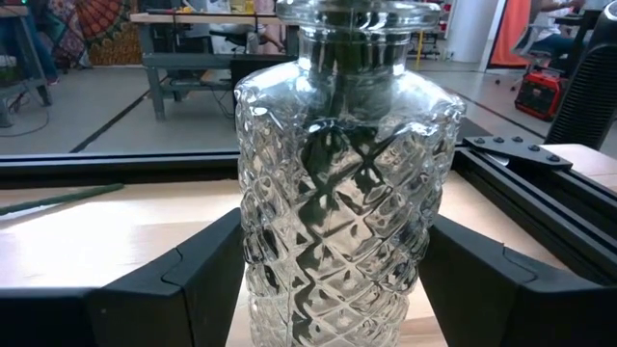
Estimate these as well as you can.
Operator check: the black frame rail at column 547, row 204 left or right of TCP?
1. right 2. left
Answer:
1
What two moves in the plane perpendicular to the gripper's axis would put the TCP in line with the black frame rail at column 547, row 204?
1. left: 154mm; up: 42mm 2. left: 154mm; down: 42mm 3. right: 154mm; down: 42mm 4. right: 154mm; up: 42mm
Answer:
3
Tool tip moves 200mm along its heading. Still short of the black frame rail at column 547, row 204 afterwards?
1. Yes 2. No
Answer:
2
